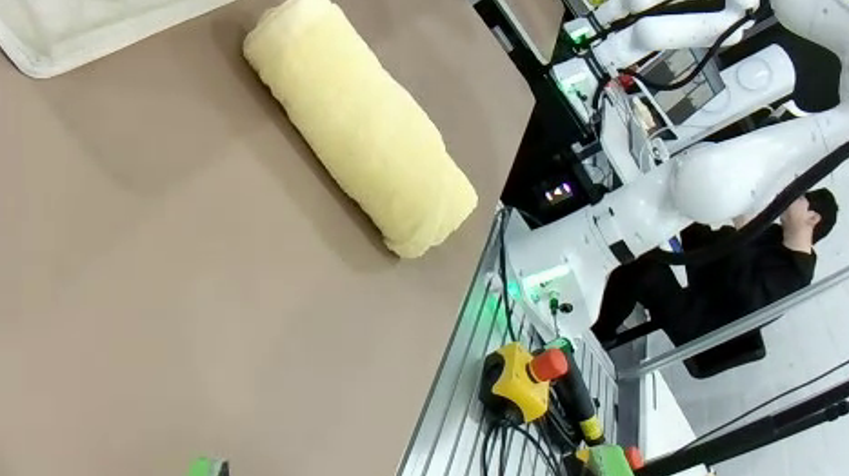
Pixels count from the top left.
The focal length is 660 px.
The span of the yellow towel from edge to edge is 82 mm.
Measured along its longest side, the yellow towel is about 211 mm.
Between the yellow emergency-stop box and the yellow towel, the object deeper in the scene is the yellow emergency-stop box.
